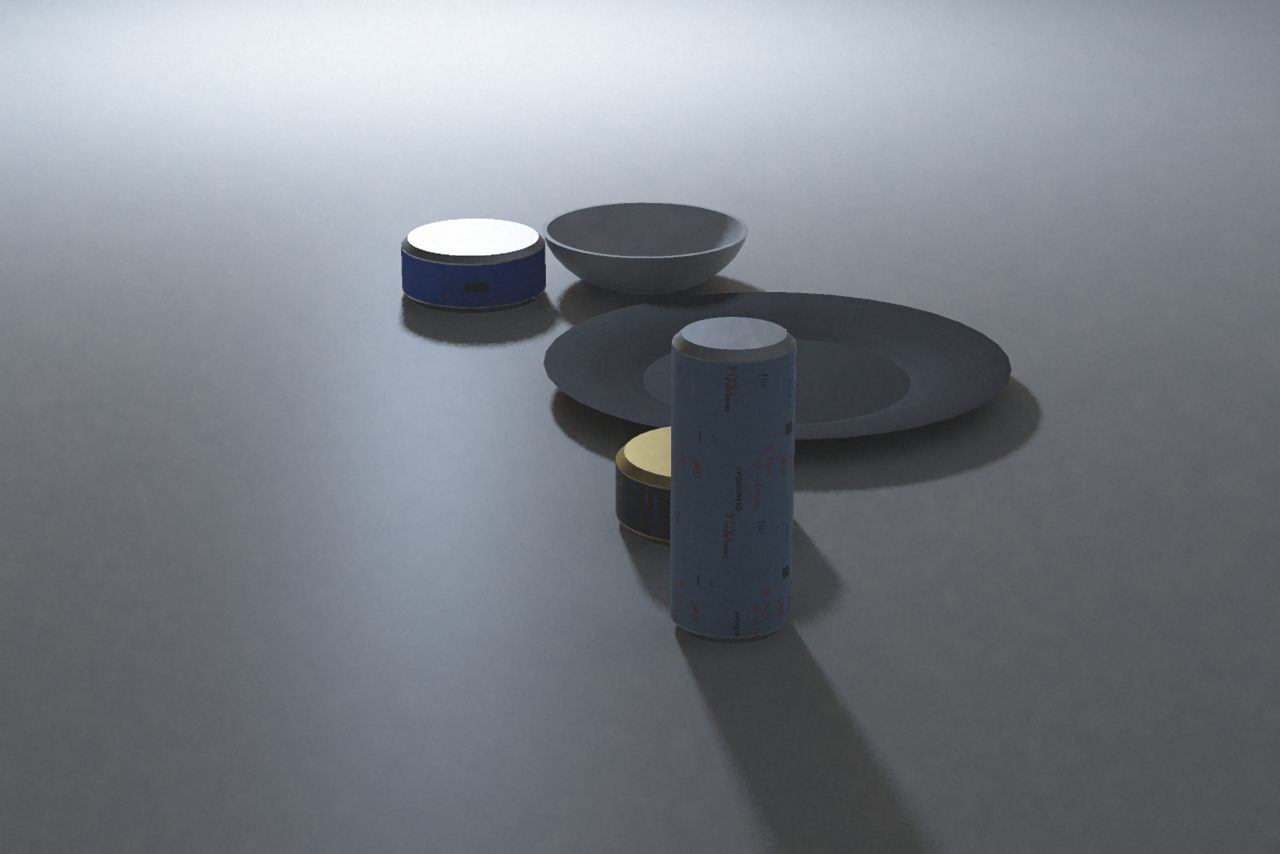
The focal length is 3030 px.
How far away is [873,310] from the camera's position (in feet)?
5.66

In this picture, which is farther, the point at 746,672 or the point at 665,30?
the point at 665,30

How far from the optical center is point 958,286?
5.953 feet

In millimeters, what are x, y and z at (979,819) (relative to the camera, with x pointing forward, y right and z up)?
(1159, 130, -150)

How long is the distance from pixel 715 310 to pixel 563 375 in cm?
14.8

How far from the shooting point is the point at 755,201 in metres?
1.99

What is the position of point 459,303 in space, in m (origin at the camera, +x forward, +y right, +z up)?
(1.757, -0.105, 0.072)

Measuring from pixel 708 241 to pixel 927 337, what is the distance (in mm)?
210

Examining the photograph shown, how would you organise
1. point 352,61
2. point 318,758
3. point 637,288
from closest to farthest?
point 318,758
point 637,288
point 352,61

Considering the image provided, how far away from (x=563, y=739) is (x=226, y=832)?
0.15 metres

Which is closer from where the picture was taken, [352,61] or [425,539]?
[425,539]

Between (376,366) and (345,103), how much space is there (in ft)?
2.03

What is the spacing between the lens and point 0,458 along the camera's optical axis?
153.1cm

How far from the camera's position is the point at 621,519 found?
1.44 m

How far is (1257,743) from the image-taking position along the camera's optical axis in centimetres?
122.2

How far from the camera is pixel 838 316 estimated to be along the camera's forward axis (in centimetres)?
172.1

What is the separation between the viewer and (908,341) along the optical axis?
1.68 metres
